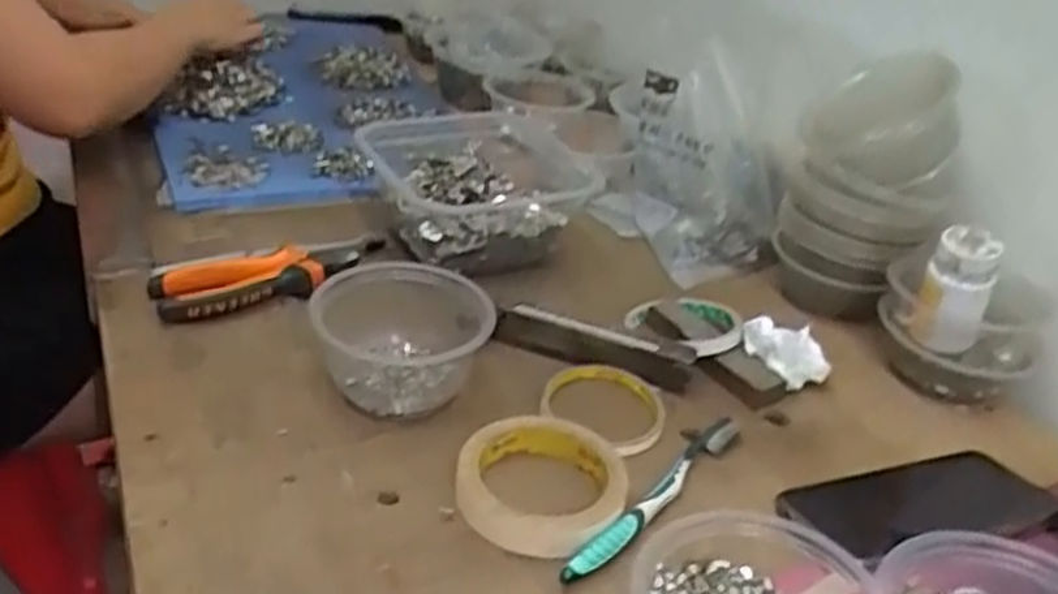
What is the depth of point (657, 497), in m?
0.558
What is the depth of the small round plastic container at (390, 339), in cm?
63.2
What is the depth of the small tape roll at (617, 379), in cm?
64.2
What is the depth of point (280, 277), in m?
0.699
